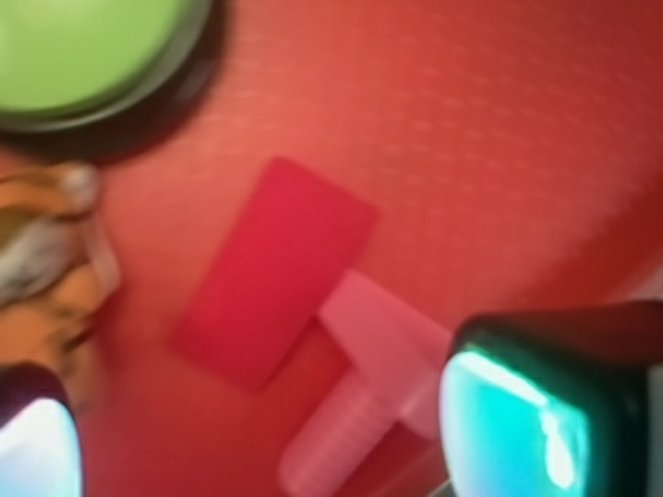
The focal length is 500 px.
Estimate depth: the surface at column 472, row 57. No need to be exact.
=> Approx. 15cm
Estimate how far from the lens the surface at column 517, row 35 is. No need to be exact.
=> Approx. 15cm
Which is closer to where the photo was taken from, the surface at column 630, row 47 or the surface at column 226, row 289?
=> The surface at column 226, row 289
